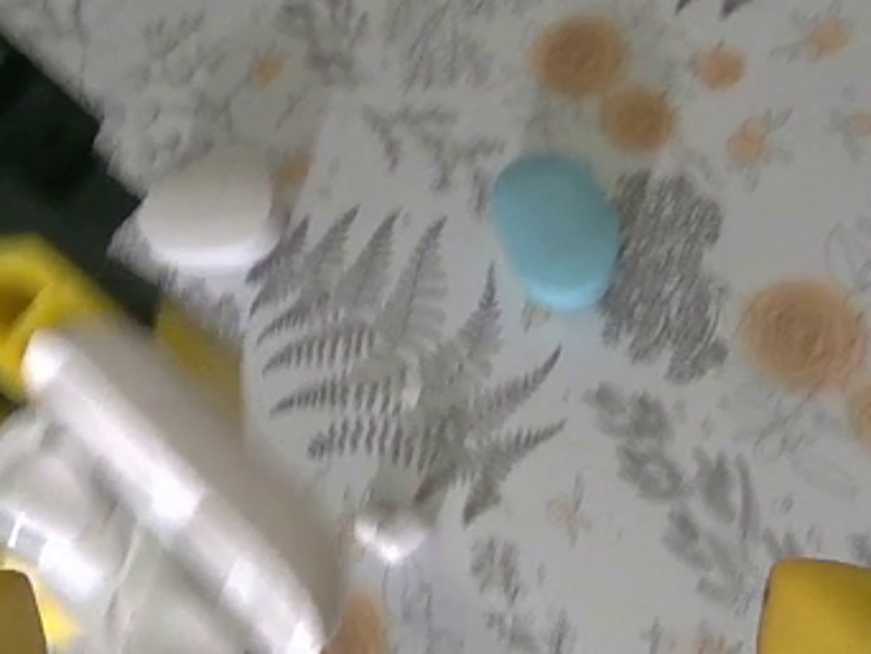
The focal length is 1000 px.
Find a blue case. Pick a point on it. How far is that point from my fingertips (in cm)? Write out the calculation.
Where the fingertips would meet: pixel (402, 614), depth ≈ 9.3 cm
Blue case: pixel (553, 227), depth ≈ 35.6 cm
Forward = object depth − fingertip depth = 35.6 − 9.3 = 26.3 cm
Right of the fingertips ≈ 5.8 cm
Down from the fingertips ≈ -3.9 cm
Straight-line distance = √(forward² + right² + down²) = √(26.3² + 5.8² + (-3.9)²) = 27.2 cm
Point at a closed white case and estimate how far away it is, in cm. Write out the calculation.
Location: (207, 212)
Edge pixels: (137, 227), (283, 206)
Apparent size = √((283 − 137)² + (227 − 206)²) = 148 px
True size ≈ 6.1 cm
Depth = focal length × true size ÷ apparent size = 1000 × 6.1 ÷ 148 = 41.2 cm
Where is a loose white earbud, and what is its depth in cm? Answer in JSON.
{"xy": [390, 535], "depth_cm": 33.7}
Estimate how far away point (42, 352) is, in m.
0.141
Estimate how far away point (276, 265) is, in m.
0.410
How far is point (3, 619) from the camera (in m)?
0.086
